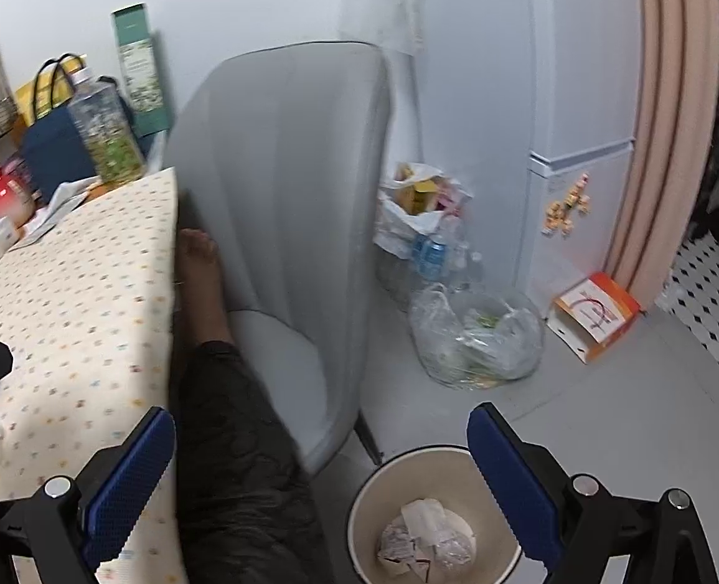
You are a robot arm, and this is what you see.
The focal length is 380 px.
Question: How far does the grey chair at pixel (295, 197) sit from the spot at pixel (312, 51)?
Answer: Roughly 8.2 inches in a straight line.

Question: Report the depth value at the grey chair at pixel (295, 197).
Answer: About 20.0 inches from the camera.

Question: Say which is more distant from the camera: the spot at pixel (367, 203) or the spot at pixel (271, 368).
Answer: the spot at pixel (271, 368)

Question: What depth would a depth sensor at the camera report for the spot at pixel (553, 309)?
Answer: Depth: 43.6 inches.

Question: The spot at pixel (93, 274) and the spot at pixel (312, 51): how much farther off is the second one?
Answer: About 3.0 inches further away.

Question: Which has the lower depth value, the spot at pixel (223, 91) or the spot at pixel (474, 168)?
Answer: The spot at pixel (223, 91).

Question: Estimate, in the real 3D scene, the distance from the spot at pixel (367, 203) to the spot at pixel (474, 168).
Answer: 29.6 inches

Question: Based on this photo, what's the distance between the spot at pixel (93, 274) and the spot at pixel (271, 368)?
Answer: 13.0 inches or so.

